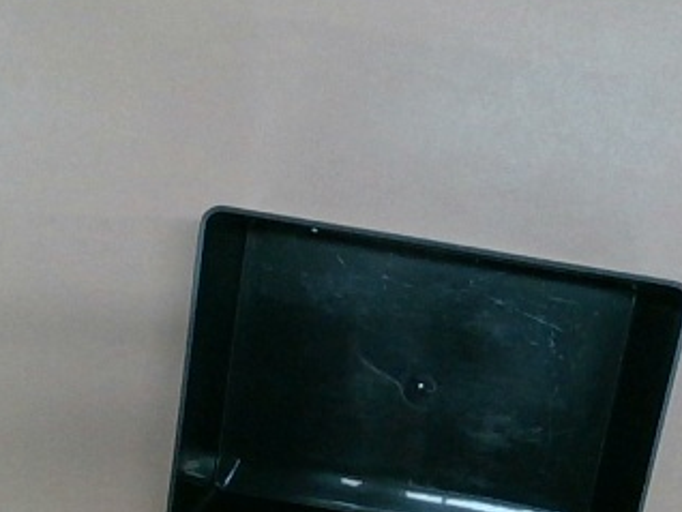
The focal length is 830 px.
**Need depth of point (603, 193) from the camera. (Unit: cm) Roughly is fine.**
62

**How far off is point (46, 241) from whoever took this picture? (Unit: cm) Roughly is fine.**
67

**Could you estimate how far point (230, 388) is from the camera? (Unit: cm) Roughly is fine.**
66

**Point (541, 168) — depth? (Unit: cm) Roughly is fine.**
62

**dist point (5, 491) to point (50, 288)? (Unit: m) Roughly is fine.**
0.18

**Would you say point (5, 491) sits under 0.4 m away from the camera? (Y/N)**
N

